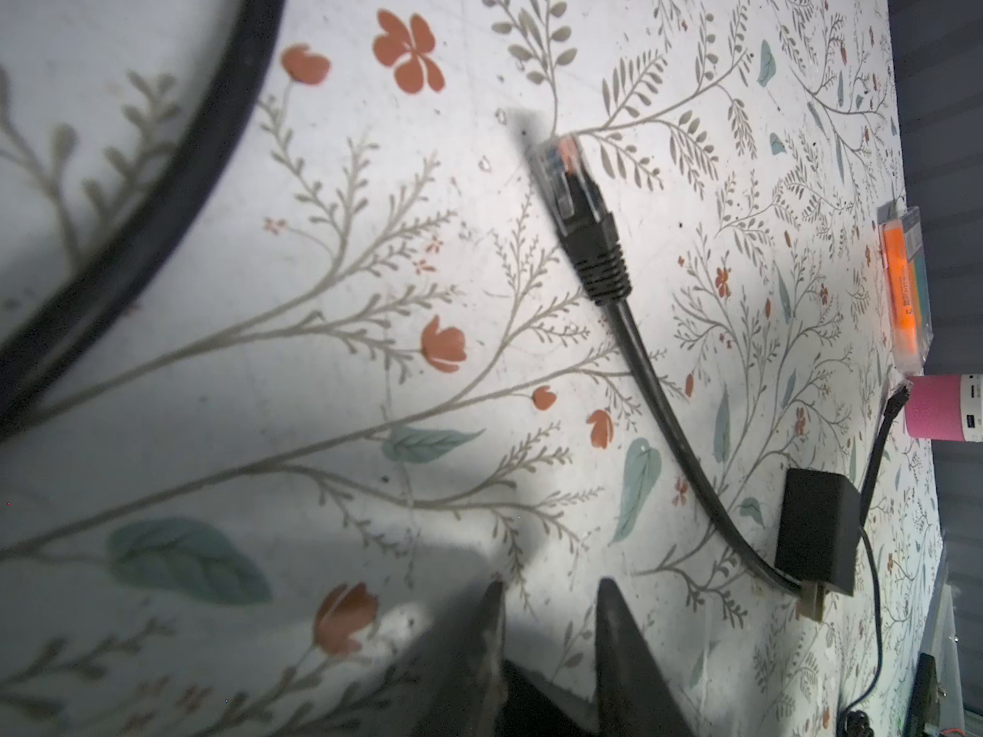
Imagine walking toward the camera from a point far beyond both objects along its line of sight. Which would you reach second, the Ethernet plug or the black adapter?
Answer: The Ethernet plug.
After exchanging the positions of the black adapter and the Ethernet plug, would the camera see the Ethernet plug as the more distant of the two?
Answer: Yes.
To put the Ethernet plug on the opposite side of the black adapter in the camera's view, should it be moved right or left?
Answer: Right.
If the next step is backing off from the black adapter, which way, right or left in the camera image, should the gripper head?
Answer: Left.
